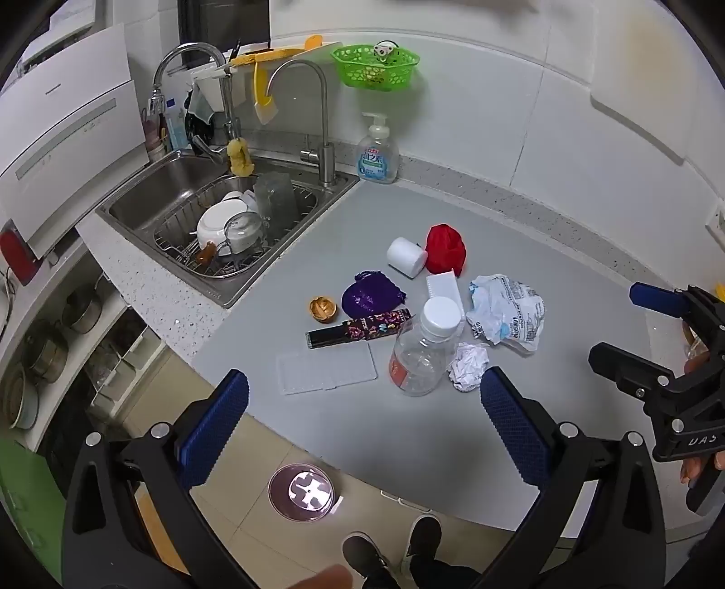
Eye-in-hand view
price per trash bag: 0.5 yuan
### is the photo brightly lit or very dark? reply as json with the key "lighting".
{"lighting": "brightly lit"}

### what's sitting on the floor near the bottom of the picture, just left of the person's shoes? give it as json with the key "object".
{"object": "round plastic basin"}

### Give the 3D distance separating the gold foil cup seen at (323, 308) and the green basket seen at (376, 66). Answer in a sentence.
The real-world distance between the gold foil cup seen at (323, 308) and the green basket seen at (376, 66) is approximately 388 mm.

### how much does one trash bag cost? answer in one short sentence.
one trash bag costs 0.5 yuan.

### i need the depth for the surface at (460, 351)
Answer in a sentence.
The surface at (460, 351) lies at roughly 292 mm from the camera.

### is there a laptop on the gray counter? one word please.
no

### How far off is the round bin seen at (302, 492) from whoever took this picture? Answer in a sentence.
Seen from the camera, the round bin seen at (302, 492) lies at a depth of 785 mm.

